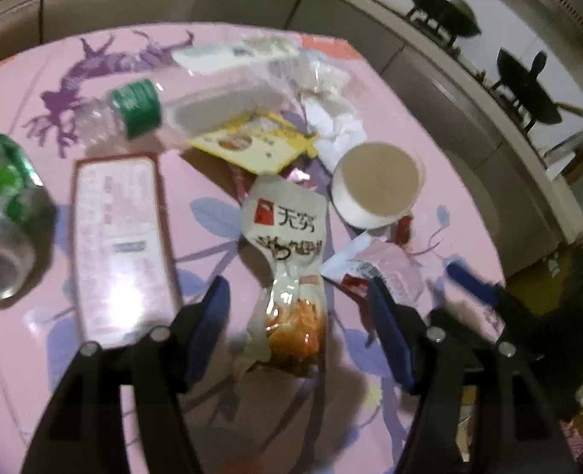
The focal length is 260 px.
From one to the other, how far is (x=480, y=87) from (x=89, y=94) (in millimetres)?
756

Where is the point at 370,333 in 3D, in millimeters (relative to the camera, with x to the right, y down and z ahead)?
(59, 74, 183)

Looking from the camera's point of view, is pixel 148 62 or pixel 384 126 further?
pixel 384 126

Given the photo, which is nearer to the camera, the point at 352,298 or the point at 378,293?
the point at 378,293

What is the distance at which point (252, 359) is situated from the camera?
5.44 inches

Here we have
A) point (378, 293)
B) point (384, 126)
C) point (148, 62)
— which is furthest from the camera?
point (384, 126)

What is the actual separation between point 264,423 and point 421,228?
238 millimetres

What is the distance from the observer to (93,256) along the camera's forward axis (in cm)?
10.4

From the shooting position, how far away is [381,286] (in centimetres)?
10.6

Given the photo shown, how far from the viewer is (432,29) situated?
57.8 cm

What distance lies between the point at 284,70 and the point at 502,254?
2.579 feet

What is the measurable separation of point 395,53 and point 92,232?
2.478ft

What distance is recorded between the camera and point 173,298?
0.12 meters

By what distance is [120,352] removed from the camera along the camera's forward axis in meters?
0.07

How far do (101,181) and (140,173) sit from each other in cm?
2.5

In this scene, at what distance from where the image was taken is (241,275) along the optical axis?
0.16 metres

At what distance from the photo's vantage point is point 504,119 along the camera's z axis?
43.6 centimetres

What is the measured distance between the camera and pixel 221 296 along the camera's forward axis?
0.10 m

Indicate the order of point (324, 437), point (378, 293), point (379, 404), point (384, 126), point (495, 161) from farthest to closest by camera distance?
point (495, 161) > point (384, 126) > point (379, 404) > point (324, 437) > point (378, 293)

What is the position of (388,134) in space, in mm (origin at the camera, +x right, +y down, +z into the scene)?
(129, -134, 313)

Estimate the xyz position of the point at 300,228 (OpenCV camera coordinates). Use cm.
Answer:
(0.5, -0.5, 15.4)

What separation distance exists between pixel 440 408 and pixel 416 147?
359mm
